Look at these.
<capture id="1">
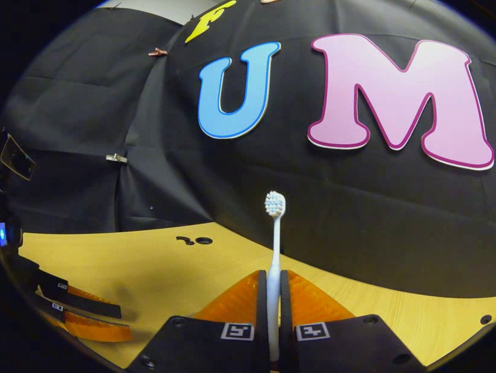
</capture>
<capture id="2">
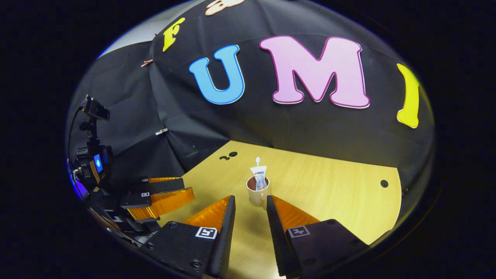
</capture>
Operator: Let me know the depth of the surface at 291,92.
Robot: about 38.6 cm
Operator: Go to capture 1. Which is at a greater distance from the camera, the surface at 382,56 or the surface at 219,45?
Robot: the surface at 219,45
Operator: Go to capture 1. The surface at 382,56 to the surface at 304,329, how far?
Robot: about 42.9 cm
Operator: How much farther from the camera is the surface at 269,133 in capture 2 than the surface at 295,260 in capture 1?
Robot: 14.9 cm
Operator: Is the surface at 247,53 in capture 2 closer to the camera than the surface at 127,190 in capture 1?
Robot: yes
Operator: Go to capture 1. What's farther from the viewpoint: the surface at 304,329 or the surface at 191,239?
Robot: the surface at 191,239
